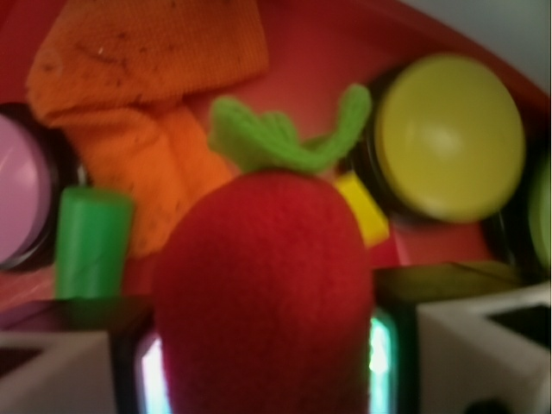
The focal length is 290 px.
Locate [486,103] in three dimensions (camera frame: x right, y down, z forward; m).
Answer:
(0.089, -0.043, 0.105)

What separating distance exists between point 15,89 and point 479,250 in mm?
250

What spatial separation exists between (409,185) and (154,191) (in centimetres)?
10.6

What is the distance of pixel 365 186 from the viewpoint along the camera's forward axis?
12.4 cm

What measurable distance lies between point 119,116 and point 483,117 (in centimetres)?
14.7

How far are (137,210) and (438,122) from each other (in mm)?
129

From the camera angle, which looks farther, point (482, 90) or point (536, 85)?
point (536, 85)

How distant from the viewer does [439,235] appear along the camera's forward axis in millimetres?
141

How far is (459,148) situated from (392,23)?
7.3 centimetres

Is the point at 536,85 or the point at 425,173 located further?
the point at 536,85

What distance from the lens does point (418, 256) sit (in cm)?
14.1

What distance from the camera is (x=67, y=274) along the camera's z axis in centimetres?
11.3

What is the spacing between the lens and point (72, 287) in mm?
114

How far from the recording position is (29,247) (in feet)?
0.388

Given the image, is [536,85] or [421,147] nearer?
[421,147]

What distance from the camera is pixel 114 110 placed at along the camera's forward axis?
0.115 metres

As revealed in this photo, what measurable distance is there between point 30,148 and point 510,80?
231mm

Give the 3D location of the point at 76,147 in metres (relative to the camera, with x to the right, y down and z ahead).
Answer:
(-0.081, -0.028, 0.120)

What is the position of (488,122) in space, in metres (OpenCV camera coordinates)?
(0.090, -0.035, 0.105)

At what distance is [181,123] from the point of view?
129 mm

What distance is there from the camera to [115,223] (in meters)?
0.117
